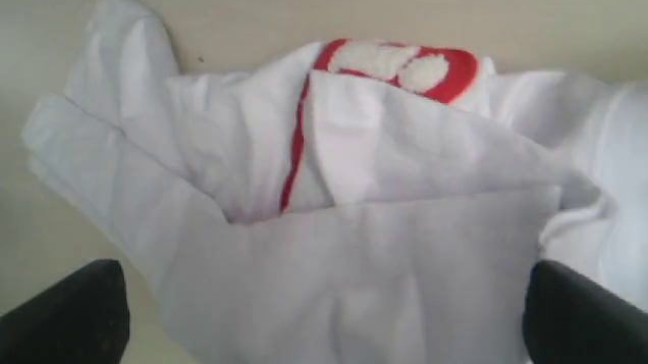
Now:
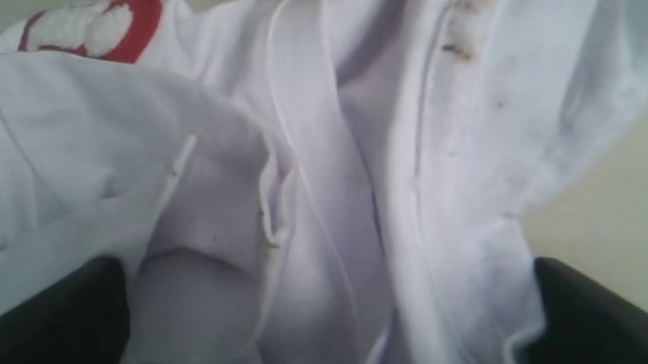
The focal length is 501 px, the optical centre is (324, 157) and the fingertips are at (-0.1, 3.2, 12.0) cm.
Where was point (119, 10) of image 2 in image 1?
[435, 58]
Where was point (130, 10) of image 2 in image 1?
[446, 60]
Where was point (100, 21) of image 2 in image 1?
[416, 64]
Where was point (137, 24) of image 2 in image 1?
[453, 73]
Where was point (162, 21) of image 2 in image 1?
[478, 75]
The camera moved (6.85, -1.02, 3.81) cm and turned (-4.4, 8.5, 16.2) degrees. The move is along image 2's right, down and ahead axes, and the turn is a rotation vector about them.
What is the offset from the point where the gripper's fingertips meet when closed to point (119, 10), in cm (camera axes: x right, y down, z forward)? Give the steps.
In image 1: (435, 58)
Lens distortion: small
Without the rotation = (435, 58) rotated by (4.4, -8.5, -16.2) degrees = (324, 3)
Parallax in x = 324 - 119 = 205 px
Pixels from centre = 324 - 324 = 0 px
Depth = (focal length * move right - pixels from centre * move ahead) / parallax = (501 * 6.85 - 0 * 3.81) / 205 = (3431.85 - 0) / 205 = 3431.85 / 205 = 16.7 cm
Right of the camera = (x - centre x) * depth / focal length = (119 - 324) * 16.7 / 501 = -6.8 cm
Down from the camera = (y - centre y) * depth / focal length = (10 - 157) * 16.7 / 501 = -4.9 cm
From the fingertips = (right, down, depth) - fingertips = (-6.8, -4.9, 16.7) - (-0.1, 3.2, 12.0) = (-6.7, -8.1, 4.7) cm
Between the fingers? no
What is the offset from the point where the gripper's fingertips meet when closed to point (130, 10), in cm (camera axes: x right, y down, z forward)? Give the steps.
In image 1: (446, 60)
Lens distortion: small
Without the rotation = (446, 60) rotated by (4.4, -8.5, -16.2) degrees = (335, 2)
Parallax in x = 335 - 130 = 205 px
Pixels from centre = 335 - 324 = 11 px
Depth = (focal length * move right - pixels from centre * move ahead) / parallax = (501 * 6.85 - 11 * 3.81) / 205 = (3431.85 - 41.91) / 205 = 3389.94 / 205 = 16.5 cm
Right of the camera = (x - centre x) * depth / focal length = (130 - 324) * 16.5 / 501 = -6.4 cm
Down from the camera = (y - centre y) * depth / focal length = (10 - 157) * 16.5 / 501 = -4.8 cm
From the fingertips = (right, down, depth) - fingertips = (-6.4, -4.8, 16.5) - (-0.1, 3.2, 12.0) = (-6.3, -8.0, 4.5) cm
Between the fingers? no
